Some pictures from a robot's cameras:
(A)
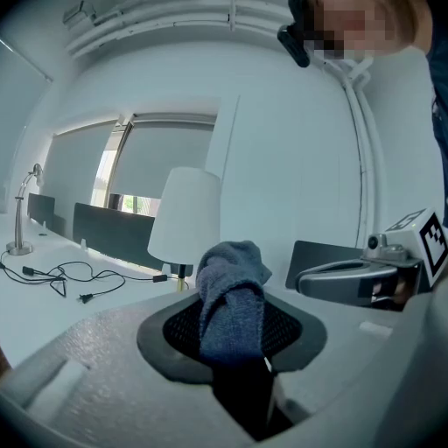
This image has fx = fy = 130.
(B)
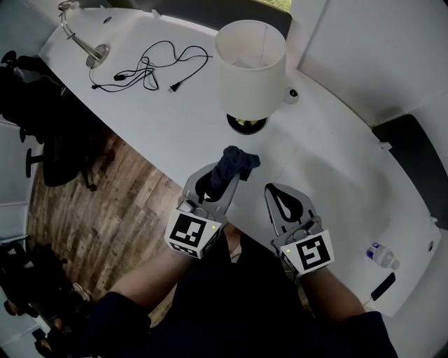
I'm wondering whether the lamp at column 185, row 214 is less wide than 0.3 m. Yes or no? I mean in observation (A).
yes
